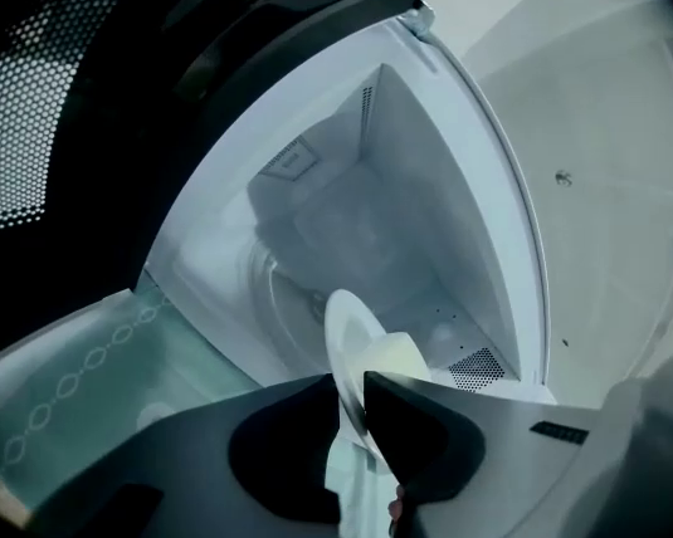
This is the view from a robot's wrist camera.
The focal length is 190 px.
Operator: Can you tell how far the spot at x=411, y=245 is from the camera?
A: 7.5 centimetres B: 16.1 centimetres C: 34.6 centimetres
Robot: C: 34.6 centimetres
Operator: Which is at less depth: the spot at x=339, y=156 or the spot at x=523, y=239?
A: the spot at x=523, y=239 B: the spot at x=339, y=156
Robot: A: the spot at x=523, y=239
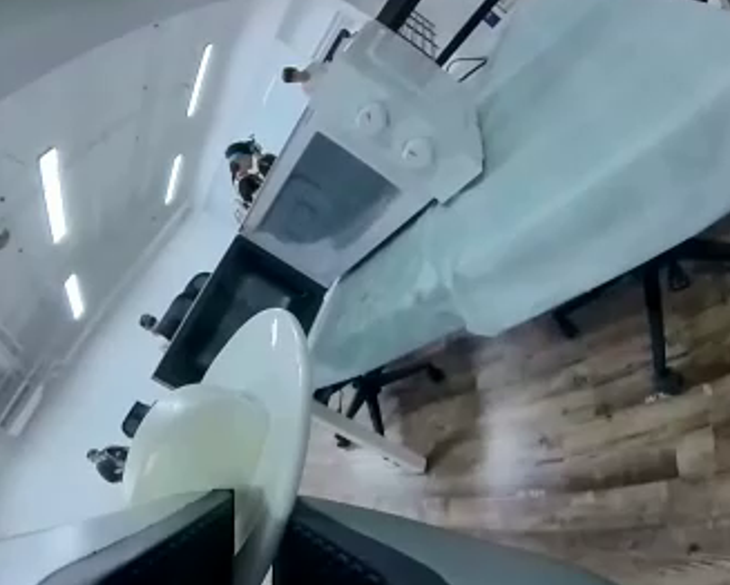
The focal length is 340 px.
Operator: Can you tell how far the spot at x=452, y=248 is from the camera?
A: 45.5 centimetres B: 82.0 centimetres C: 147.7 centimetres
Robot: A: 45.5 centimetres
Operator: Which is at less depth: the white microwave located at x=333, y=188 or the spot at x=452, y=181?
A: the white microwave located at x=333, y=188 B: the spot at x=452, y=181
Robot: B: the spot at x=452, y=181
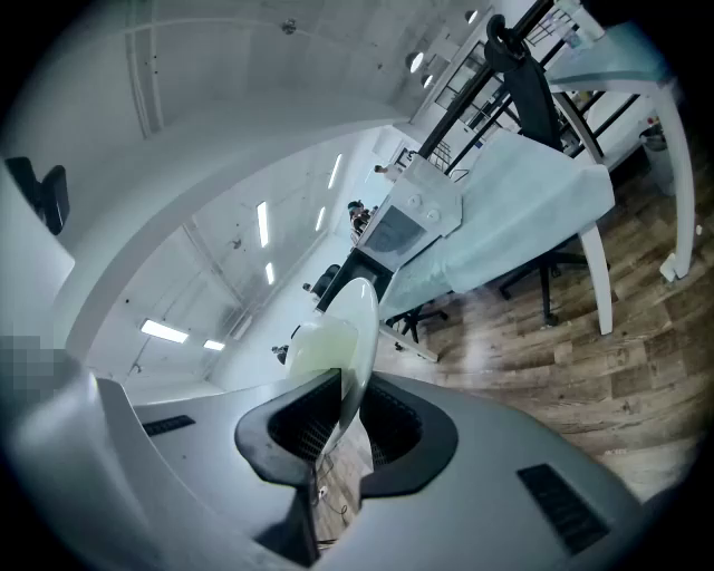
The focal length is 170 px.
Operator: Can you tell how far the white microwave located at x=409, y=220 is from the camera?
A: 85.6 centimetres B: 58.3 centimetres
Robot: B: 58.3 centimetres
Operator: Which is at less depth: the spot at x=489, y=250 or the spot at x=473, y=300?
A: the spot at x=473, y=300 B: the spot at x=489, y=250
Robot: B: the spot at x=489, y=250
